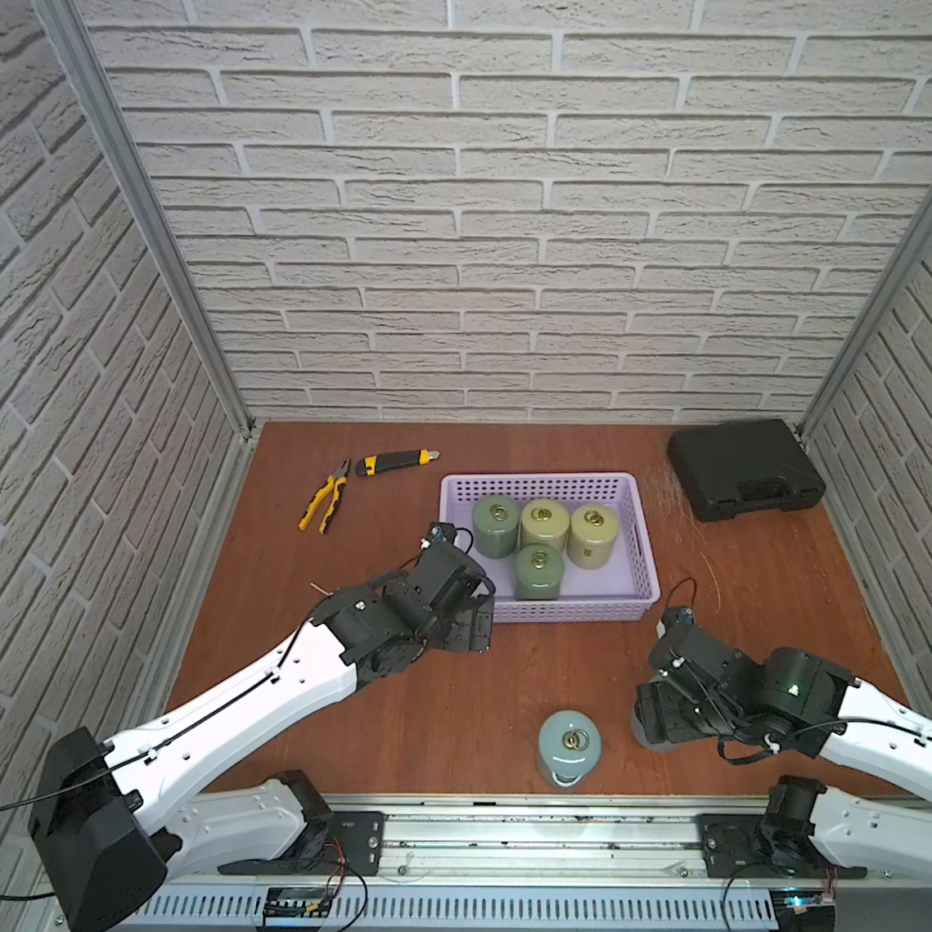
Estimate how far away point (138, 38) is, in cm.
74.9
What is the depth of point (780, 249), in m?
0.97
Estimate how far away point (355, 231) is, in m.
0.95
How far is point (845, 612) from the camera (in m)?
0.97
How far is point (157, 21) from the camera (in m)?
0.74
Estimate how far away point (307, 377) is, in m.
1.18
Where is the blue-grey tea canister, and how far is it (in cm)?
(571, 743), 74.7 cm
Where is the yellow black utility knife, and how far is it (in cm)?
(371, 466), 114.1 cm
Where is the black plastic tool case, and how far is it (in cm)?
(723, 470), 108.1 cm
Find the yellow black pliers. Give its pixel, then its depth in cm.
(335, 484), 110.9 cm
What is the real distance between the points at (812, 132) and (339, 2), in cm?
65.1
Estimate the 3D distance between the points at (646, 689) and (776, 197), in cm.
75.2
